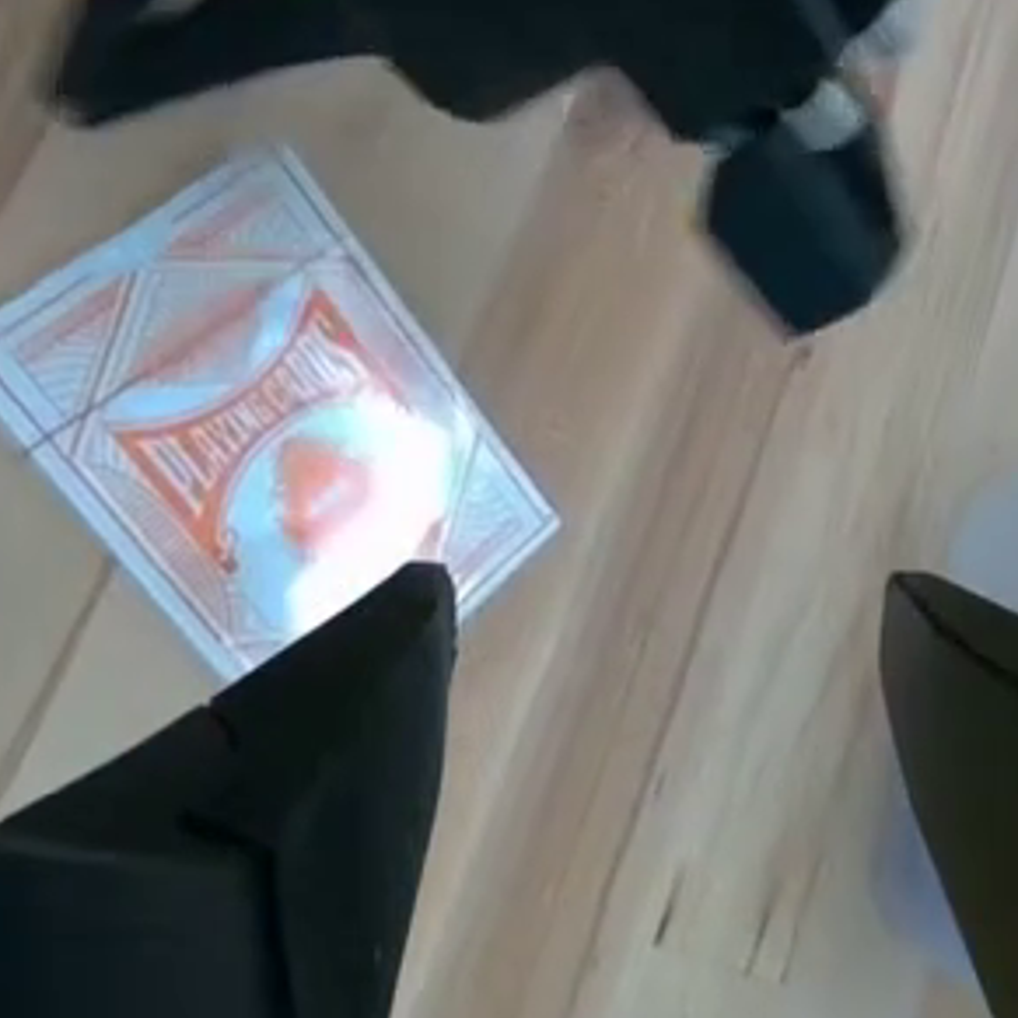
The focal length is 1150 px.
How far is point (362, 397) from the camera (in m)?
0.23
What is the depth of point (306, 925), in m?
0.07
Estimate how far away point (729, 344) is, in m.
0.27
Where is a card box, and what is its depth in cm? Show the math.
Location: (250, 446)
Edges: (108, 548), (418, 326)
Apparent size = √((418 − 108)² + (548 − 326)²) = 381 px
Physical size ≈ 7.2 cm
Distance = focal length × physical size ÷ apparent size = 1150 × 7.2 ÷ 381 = 21.7 cm
